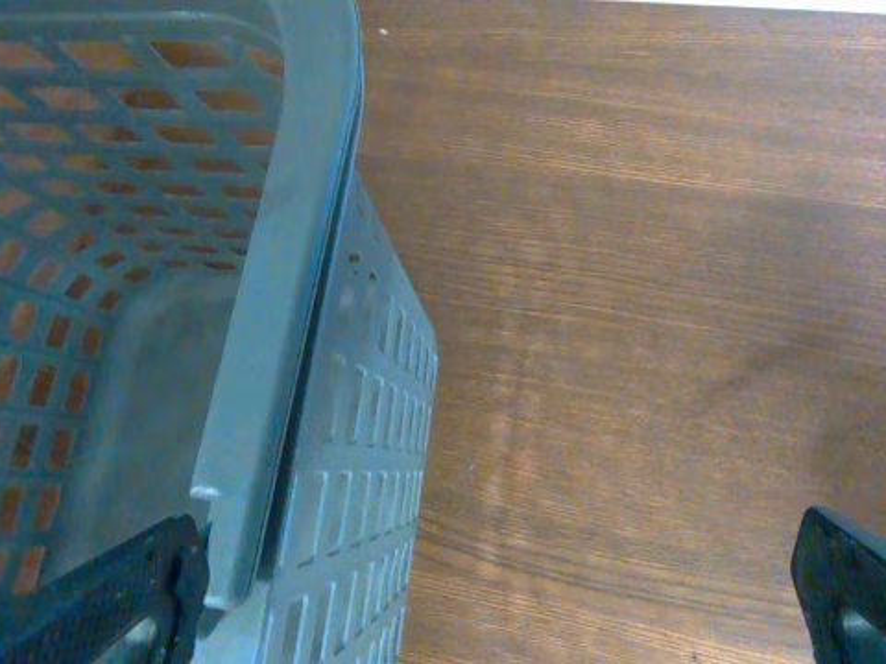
TCP move to the grey perforated basket at (283, 277) (L/R, U/D, F/B) (millimetres; use signs: + is right and down and forward): -44, -29, 42
